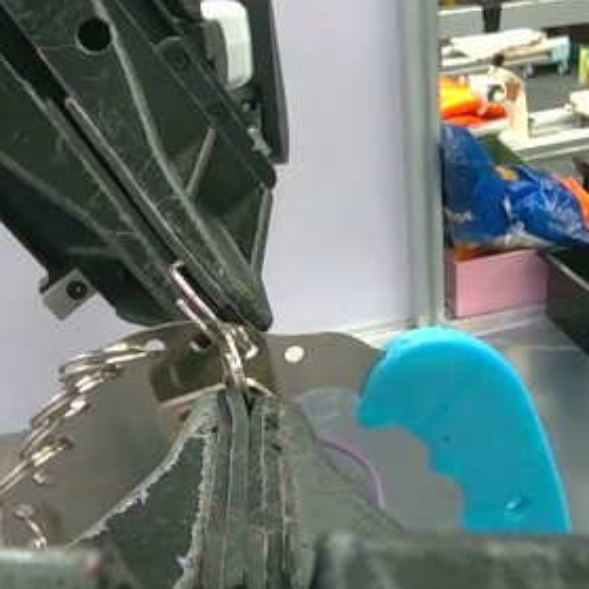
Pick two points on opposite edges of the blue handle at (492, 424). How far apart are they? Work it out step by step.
True size ~ 2.3 cm
Opposite edges: (444, 473), (527, 389)
Apparent size = sqrt((527 - 444)**2 + (473 - 389)**2) = 118 px
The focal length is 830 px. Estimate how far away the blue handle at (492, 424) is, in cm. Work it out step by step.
Distance from the camera = focal length * true size / apparent size = 830 * 2.3 / 118 = 16.2 cm
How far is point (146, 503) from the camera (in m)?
0.09
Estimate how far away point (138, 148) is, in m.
0.18
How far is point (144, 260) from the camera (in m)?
0.17
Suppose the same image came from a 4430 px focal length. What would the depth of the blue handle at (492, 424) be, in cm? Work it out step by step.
Distance from the camera = focal length * true size / apparent size = 4430 * 2.3 / 118 = 86.3 cm
